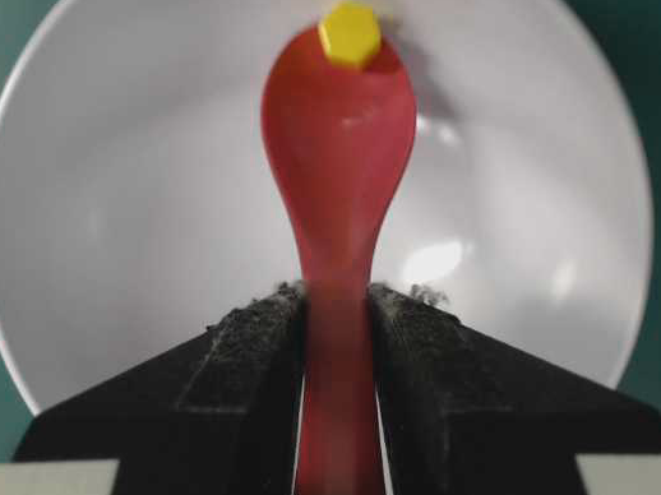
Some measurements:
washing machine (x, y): Not visible
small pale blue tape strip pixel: Small pale blue tape strip not visible
the spot at pixel (x=522, y=169) depth beyond the spot at pixel (x=653, y=490) (inches): 5.8
viewer distance to the bowl seen at (x=116, y=221) (inches): 9.2
